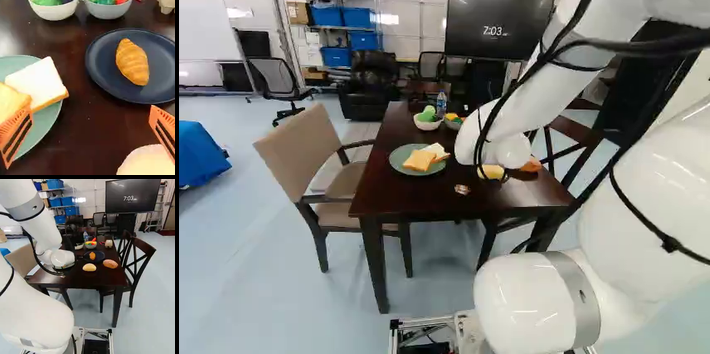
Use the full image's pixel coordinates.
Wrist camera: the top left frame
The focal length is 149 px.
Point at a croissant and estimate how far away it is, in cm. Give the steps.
Position in the image: (134, 61)
Opposite edges: (116, 49), (149, 75)
Span in pixels = sqrt((149 - 116)^2 + (75 - 49)^2) = 42 px
Physical span: about 9.9 cm
Depth = focal length * physical span / span in pixels = 149 * 9.9 / 42 = 35.1 cm
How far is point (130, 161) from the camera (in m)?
0.19
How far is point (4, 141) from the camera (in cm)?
12.5
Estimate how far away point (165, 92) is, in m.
0.31
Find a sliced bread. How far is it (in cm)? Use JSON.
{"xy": [35, 81], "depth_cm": 30.2}
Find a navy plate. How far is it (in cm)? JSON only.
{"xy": [168, 75], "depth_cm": 34.8}
